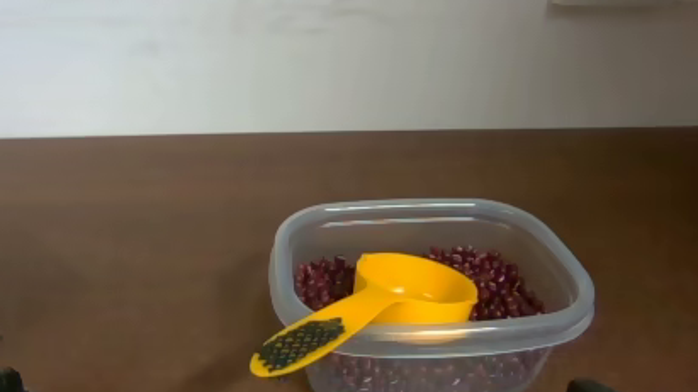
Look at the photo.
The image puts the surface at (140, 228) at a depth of 44.0 cm.
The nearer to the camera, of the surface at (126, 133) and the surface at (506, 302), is the surface at (506, 302).
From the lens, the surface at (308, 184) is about 52.1 cm away.
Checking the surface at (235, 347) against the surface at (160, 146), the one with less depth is the surface at (235, 347).
